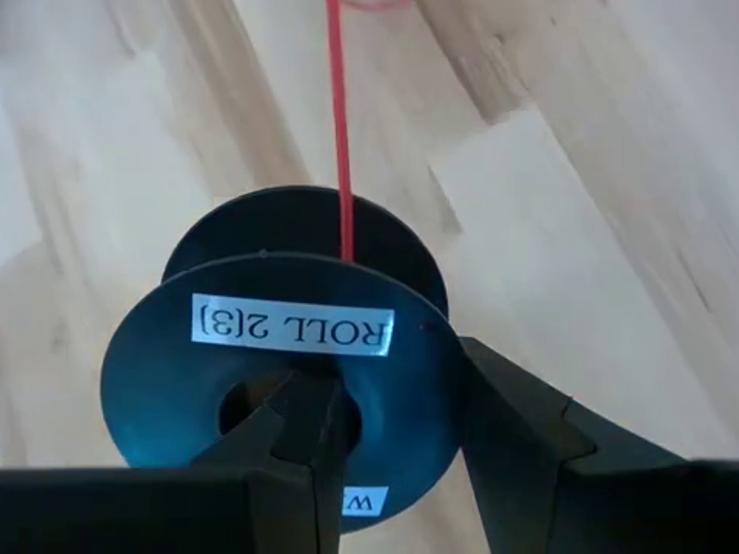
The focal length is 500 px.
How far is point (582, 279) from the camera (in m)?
0.172
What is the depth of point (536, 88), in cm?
18.3
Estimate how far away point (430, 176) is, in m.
0.192
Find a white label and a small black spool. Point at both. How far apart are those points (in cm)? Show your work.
White label: at (233, 322), depth ≈ 8.4 cm
Small black spool: at (154, 377), depth ≈ 8.8 cm
Gap in the image plane ≈ 1.8 cm
Depth gap = 8.8 − 8.4 = 0.4 cm
Straight-line distance = √(gap in the image plane² + depth gap²) = √(1.8² + 0.4²) = 1.8 cm
